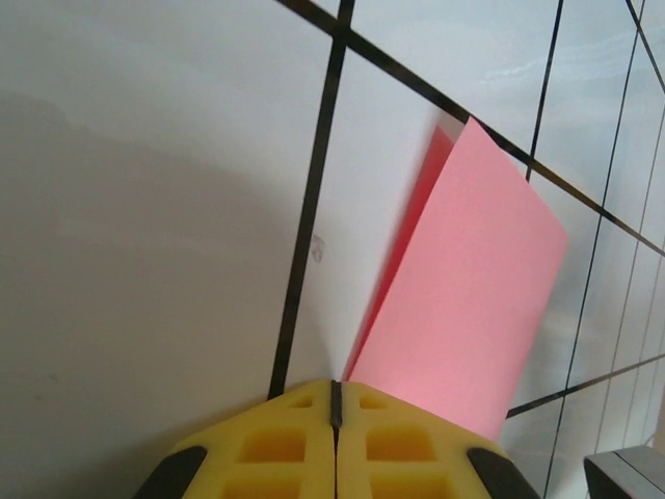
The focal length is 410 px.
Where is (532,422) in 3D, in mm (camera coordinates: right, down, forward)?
(96, 81, 194)

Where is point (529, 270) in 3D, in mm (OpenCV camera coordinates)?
(79, 8, 163)

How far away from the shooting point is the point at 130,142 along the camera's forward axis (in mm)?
60

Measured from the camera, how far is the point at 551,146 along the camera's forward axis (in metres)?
0.16

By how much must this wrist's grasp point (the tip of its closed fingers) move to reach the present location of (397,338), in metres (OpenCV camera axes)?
(0.017, -0.011, 0.017)

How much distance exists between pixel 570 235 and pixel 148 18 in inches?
7.65

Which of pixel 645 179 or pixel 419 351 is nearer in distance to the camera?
pixel 419 351

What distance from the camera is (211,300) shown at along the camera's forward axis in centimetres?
7.3

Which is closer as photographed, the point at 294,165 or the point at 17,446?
the point at 17,446

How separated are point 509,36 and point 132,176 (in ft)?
0.41

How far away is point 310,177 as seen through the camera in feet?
0.27

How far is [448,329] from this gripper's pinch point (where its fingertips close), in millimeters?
49

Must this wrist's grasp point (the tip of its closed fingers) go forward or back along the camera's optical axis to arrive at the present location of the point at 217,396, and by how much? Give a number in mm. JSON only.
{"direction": "back", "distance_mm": 18}

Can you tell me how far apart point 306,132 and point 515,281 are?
112 mm

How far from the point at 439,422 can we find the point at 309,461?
2.5cm

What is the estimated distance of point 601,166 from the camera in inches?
8.19

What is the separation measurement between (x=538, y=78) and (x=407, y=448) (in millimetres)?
137

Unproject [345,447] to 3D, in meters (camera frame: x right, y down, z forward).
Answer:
(0.002, 0.031, 0.064)

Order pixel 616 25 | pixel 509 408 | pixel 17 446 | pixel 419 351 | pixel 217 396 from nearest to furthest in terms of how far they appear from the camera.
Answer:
pixel 17 446 → pixel 217 396 → pixel 419 351 → pixel 509 408 → pixel 616 25

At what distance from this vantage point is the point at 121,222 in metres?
0.06

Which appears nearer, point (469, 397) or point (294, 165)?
point (294, 165)

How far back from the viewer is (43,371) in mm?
57

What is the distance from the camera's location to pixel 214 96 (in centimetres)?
6.8

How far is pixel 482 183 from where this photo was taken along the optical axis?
0.421 ft

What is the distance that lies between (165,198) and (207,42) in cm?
2.6

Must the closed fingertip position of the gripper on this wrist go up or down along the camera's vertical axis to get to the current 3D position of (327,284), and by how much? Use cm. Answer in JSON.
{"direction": "up", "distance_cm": 2.7}

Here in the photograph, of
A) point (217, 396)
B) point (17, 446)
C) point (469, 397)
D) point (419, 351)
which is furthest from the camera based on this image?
point (469, 397)
